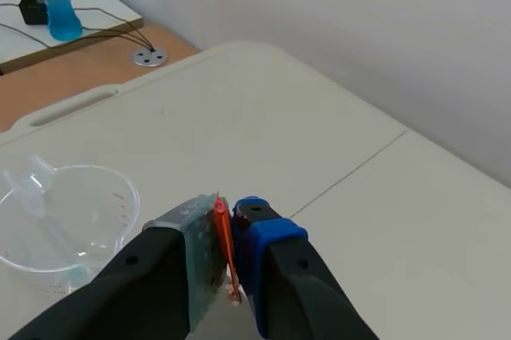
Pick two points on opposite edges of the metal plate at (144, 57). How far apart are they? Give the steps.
Actual size ≈ 7.3 cm
Endpoints: (132, 57), (166, 57)
Size in pixels = 166 − 132 = 34 px
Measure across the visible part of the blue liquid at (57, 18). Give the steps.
Actual size ≈ 5.7 cm
Endpoints: (48, 20), (75, 15)
Size in pixels = √((75 − 48)² + (20 − 15)²) = 27 px
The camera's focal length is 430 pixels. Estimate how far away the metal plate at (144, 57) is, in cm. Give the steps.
Depth = focal length × actual size / size in pixels = 430 × 7.3 / 34 = 92.3 cm
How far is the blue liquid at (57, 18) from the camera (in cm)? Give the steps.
Depth = focal length × actual size / size in pixels = 430 × 5.7 / 27 = 90.8 cm
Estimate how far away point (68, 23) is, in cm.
93.3
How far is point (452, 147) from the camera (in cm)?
63.9
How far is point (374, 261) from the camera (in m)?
0.381
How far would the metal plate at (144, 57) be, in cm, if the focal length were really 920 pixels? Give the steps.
Depth = focal length × actual size / size in pixels = 920 × 7.3 / 34 = 197.5 cm
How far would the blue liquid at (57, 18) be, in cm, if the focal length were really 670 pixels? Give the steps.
Depth = focal length × actual size / size in pixels = 670 × 5.7 / 27 = 141.4 cm
